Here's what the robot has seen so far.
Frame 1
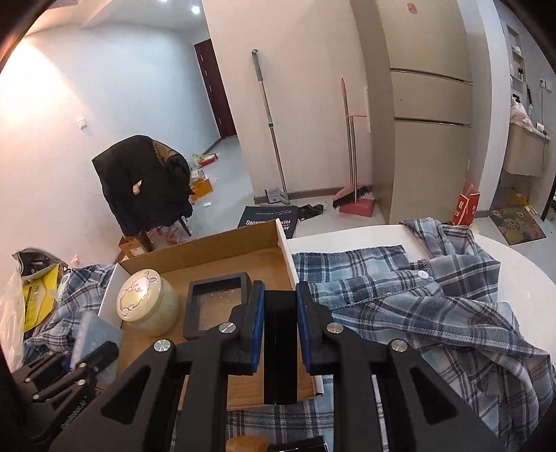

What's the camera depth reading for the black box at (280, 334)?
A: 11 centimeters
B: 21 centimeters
A

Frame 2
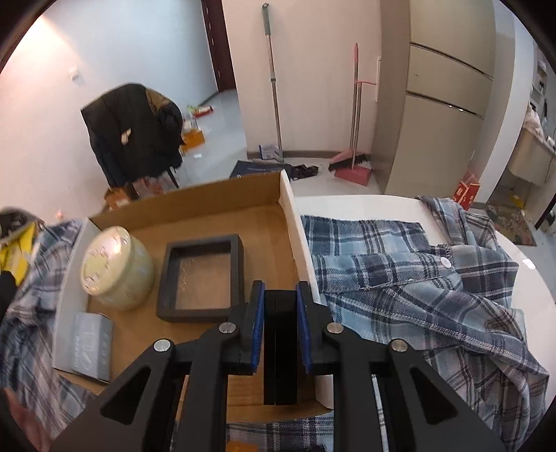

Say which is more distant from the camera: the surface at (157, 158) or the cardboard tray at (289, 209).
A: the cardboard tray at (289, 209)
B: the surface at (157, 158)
B

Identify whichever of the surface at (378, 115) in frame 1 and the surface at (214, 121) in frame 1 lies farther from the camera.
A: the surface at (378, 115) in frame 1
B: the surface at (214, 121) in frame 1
B

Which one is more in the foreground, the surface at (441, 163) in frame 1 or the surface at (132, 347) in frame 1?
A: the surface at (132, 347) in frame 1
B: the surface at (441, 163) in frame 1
A

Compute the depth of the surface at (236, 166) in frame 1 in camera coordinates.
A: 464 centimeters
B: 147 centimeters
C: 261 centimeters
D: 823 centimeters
C

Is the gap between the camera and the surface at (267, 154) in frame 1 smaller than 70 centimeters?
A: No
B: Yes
A

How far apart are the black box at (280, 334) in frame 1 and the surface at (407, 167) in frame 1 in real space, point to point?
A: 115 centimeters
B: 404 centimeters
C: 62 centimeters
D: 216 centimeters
A

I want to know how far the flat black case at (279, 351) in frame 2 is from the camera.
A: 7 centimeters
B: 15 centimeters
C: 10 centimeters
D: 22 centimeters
C

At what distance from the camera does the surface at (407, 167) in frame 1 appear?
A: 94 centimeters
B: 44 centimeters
A

